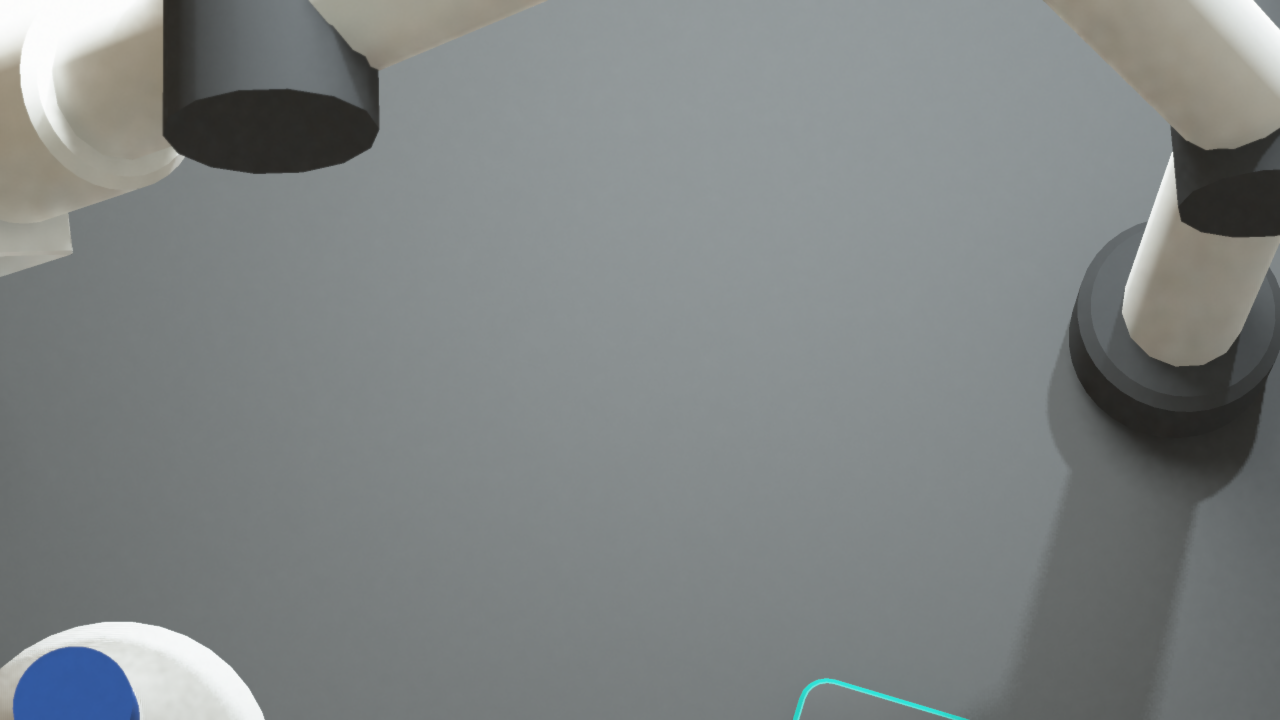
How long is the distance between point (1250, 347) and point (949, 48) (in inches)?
6.34

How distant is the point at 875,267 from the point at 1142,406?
0.358 ft

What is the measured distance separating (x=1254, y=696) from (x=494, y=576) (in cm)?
25.8

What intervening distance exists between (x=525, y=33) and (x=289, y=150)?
0.409m

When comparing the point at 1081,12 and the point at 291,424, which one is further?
the point at 291,424

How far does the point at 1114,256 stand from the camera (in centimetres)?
130.3

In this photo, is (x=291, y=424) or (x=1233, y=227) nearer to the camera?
(x=1233, y=227)

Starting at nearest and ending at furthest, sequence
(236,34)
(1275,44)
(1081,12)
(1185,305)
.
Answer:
(236,34)
(1081,12)
(1275,44)
(1185,305)

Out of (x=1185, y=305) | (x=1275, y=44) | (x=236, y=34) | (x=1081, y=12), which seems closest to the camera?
(x=236, y=34)

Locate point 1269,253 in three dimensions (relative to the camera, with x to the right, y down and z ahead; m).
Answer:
(0.197, -0.033, 1.207)

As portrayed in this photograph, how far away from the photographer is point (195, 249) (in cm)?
133.9

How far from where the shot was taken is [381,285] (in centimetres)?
133.5

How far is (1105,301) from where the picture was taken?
1.297 metres

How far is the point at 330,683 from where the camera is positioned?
1.287 m

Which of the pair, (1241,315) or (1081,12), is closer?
(1081,12)

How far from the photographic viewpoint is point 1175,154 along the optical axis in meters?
1.135

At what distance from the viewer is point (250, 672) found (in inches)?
50.70

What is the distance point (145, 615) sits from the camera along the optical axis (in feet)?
4.246

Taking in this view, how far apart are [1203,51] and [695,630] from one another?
32.3 centimetres

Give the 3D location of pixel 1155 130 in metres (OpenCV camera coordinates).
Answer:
(0.182, -0.081, 1.357)

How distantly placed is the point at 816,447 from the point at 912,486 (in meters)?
0.035

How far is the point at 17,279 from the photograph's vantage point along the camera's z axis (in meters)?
1.335

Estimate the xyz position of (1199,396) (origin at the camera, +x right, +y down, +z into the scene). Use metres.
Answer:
(0.187, 0.012, 1.286)
